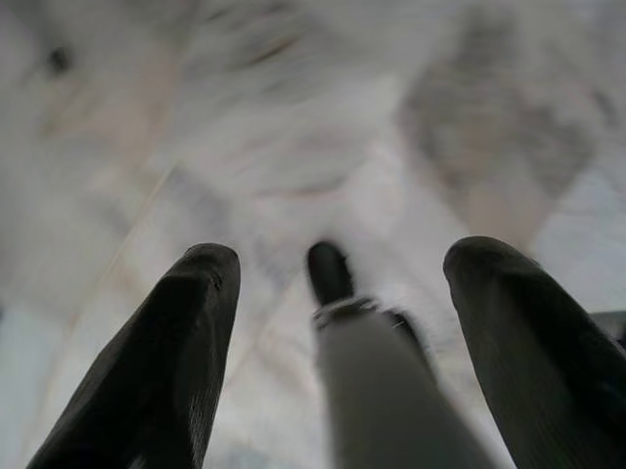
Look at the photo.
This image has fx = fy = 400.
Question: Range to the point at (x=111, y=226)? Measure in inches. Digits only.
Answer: 25.1

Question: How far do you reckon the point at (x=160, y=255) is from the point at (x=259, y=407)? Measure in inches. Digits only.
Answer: 11.8

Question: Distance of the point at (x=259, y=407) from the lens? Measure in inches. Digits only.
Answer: 25.9

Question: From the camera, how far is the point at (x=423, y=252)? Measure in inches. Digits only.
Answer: 25.3

